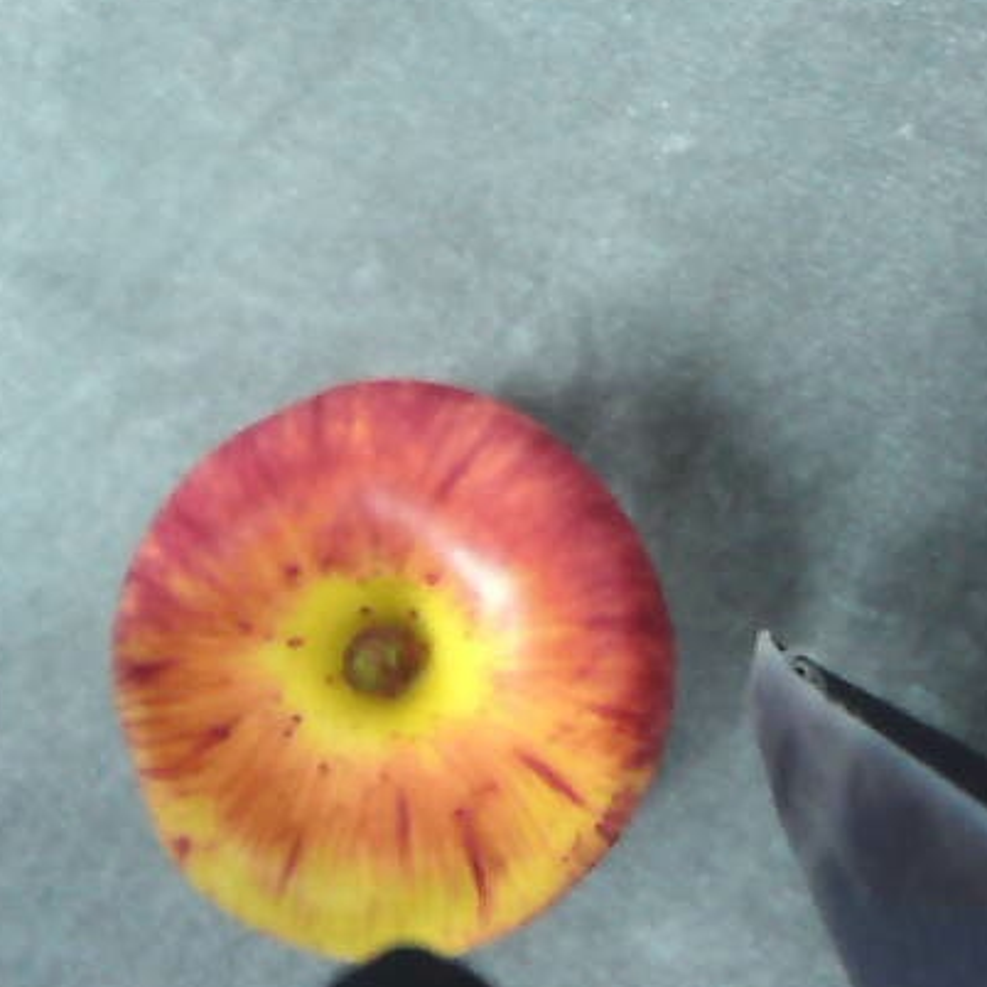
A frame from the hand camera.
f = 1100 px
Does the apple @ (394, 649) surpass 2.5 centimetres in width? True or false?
True
